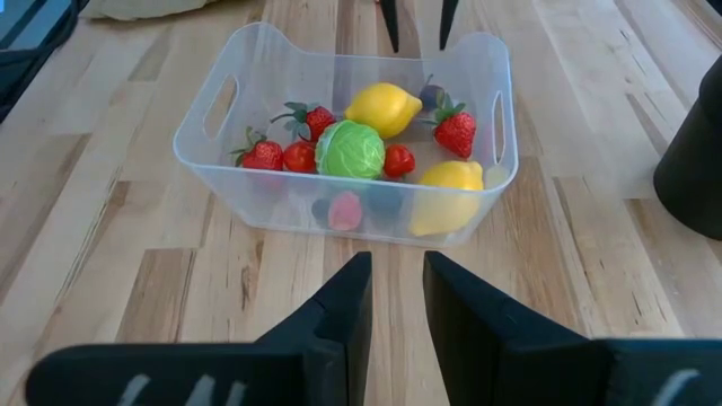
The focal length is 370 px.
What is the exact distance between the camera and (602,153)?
0.299 metres

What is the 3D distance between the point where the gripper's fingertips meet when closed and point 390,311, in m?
0.137

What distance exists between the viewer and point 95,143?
12.83 inches

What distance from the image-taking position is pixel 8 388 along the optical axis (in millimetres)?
220

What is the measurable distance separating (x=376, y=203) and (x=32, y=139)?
33.5cm

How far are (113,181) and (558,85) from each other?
0.405m

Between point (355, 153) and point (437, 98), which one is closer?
point (355, 153)

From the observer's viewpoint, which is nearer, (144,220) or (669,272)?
(669,272)

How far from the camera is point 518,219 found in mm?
269

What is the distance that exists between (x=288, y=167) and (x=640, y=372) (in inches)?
10.53

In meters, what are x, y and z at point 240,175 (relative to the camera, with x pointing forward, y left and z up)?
(0.209, 0.071, 0.017)

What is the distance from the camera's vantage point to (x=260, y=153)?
28.1 centimetres

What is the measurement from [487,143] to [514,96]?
9.5 centimetres

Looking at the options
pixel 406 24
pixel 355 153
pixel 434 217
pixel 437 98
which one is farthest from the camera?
pixel 406 24

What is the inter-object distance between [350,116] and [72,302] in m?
0.237

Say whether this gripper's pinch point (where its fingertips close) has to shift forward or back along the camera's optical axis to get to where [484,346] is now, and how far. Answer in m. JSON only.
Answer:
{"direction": "back", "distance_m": 0.045}

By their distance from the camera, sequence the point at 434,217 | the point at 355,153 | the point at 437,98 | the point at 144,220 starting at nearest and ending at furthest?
1. the point at 434,217
2. the point at 355,153
3. the point at 144,220
4. the point at 437,98

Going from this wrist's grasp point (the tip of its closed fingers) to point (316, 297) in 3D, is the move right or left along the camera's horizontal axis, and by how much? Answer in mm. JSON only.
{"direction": "left", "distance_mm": 21}

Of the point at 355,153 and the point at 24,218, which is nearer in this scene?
the point at 355,153

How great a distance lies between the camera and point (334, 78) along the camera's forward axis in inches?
12.69

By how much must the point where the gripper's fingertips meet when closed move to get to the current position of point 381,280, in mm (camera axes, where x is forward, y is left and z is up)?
(139, 0, -32)

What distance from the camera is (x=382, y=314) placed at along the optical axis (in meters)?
0.236

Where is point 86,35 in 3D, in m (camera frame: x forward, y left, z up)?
(0.416, 0.321, 0.194)

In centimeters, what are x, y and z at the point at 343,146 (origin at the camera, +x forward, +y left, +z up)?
(25.5, 1.6, 4.1)

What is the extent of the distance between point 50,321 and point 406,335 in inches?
9.23

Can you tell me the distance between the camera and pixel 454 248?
258 millimetres

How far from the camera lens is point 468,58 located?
295 mm
